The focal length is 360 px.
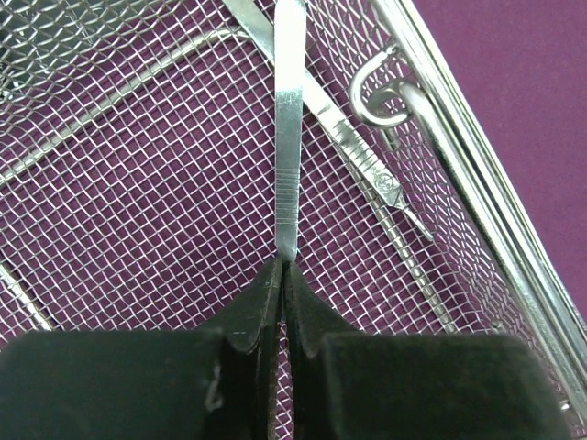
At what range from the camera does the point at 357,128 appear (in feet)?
0.47

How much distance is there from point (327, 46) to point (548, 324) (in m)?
0.11

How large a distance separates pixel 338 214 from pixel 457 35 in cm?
8.5

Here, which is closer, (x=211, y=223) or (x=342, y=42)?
(x=342, y=42)

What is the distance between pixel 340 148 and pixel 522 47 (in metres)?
0.08

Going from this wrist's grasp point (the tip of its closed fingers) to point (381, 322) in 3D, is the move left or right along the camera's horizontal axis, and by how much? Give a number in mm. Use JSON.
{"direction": "right", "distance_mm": 44}

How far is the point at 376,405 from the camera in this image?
29mm

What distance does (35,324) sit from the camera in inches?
6.24

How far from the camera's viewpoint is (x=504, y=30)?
5.54 inches

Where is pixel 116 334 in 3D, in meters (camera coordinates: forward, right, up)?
(0.034, -0.016, -0.011)

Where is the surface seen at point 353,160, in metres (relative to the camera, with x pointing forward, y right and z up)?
(0.144, 0.027, 0.025)

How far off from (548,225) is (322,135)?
0.11 metres

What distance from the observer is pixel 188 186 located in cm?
14.9

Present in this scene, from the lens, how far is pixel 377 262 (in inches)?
6.05

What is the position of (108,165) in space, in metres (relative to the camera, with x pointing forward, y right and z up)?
(0.145, -0.072, 0.023)

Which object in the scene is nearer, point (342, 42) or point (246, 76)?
point (342, 42)

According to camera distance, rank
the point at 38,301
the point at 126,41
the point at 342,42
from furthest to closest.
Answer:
the point at 38,301 → the point at 126,41 → the point at 342,42

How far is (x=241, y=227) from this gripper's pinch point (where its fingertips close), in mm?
24

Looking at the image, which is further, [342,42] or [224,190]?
[224,190]

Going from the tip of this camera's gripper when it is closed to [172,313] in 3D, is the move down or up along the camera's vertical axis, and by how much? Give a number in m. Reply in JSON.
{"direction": "down", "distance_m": 0.021}

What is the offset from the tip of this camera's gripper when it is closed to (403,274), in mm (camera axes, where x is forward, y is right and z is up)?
(6, 52, -4)

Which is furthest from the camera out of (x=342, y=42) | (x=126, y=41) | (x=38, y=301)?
(x=38, y=301)

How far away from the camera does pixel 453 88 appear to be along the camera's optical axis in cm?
7.5

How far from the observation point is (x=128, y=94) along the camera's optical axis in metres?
0.14

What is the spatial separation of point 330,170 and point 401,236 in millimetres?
41

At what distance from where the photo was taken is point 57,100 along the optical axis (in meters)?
0.14

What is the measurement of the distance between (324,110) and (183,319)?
107mm
